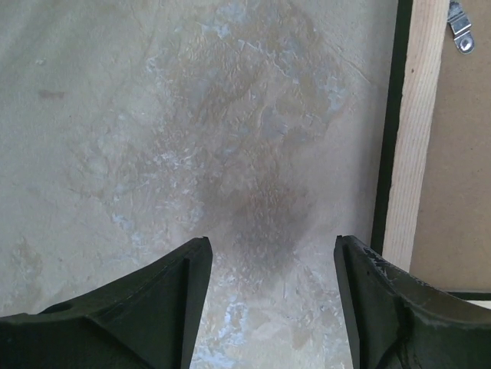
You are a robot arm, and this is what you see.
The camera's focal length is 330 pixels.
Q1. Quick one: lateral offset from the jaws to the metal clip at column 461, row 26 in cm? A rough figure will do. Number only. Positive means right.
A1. +9

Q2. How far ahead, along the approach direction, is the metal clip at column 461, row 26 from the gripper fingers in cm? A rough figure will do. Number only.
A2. 8

